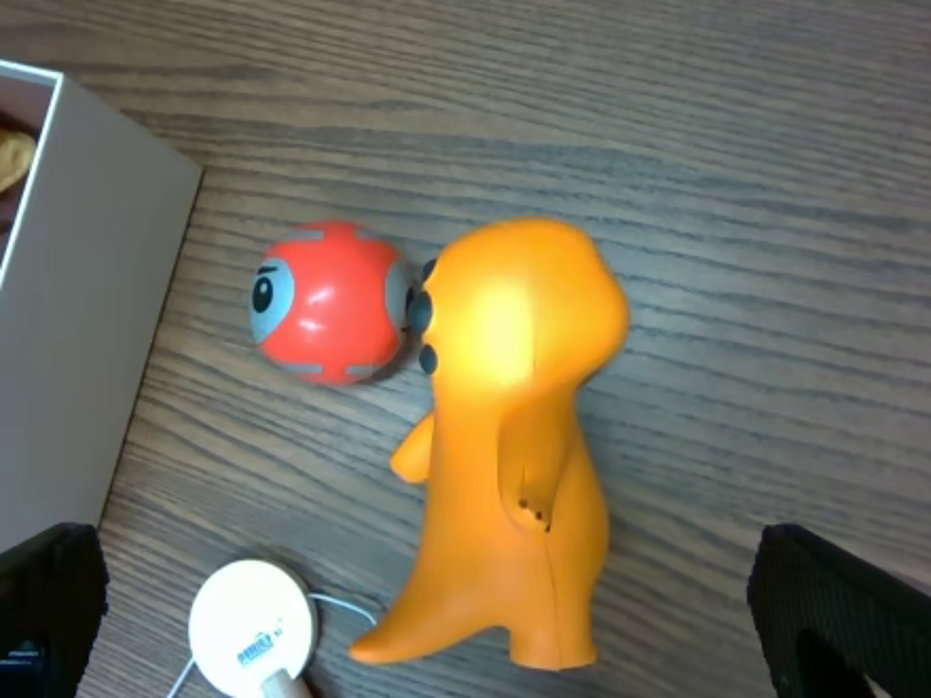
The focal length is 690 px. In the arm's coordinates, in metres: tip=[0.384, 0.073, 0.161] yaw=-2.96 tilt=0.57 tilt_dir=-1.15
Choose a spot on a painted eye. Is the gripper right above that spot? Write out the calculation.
Painted eye: pixel (276, 284)
Going straight down, the gripper lands at: (473, 478)
Error right in the image ≈ -0.065 m
Error up in the image ≈ 0.061 m
Image right, in the arm's axes = (cos(yaw), sin(yaw)) = (cos(-2.96), sin(-2.96)) = (-0.984, -0.181)
Image up, in the arm's axes = (-sin(yaw), cos(yaw)) = (0.181, -0.984)
Move = error right × image right + error up × image up = -0.065 × (-0.984, -0.181) + 0.061 × (0.181, -0.984) = (0.075, -0.048) m
Goal = tip + move = (0.384, 0.073) + (0.075, -0.048) = (0.459, 0.025) m
Distance to move = √(0.075² + (-0.048)²) = 0.089 m
Lined up (within 0.02 m)? 0.089 ≥ 0.02, so no
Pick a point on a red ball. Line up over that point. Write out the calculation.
Red ball: pixel (331, 282)
Going straight down, the gripper lands at: (473, 478)
Error right in the image ≈ -0.047 m
Error up in the image ≈ 0.061 m
Image right, in the arm's axes = (cos(yaw), sin(yaw)) = (cos(-2.96), sin(-2.96)) = (-0.984, -0.181)
Image up, in the arm's axes = (-sin(yaw), cos(yaw)) = (0.181, -0.984)
Move = error right × image right + error up × image up = -0.047 × (-0.984, -0.181) + 0.061 × (0.181, -0.984) = (0.057, -0.052) m
Goal = tip + move = (0.384, 0.073) + (0.057, -0.052) = (0.441, 0.021) m
Distance to move = √(0.057² + (-0.052)²) = 0.077 m
Lined up already (within 0.02 m)? 0.077 ≥ 0.02, so no
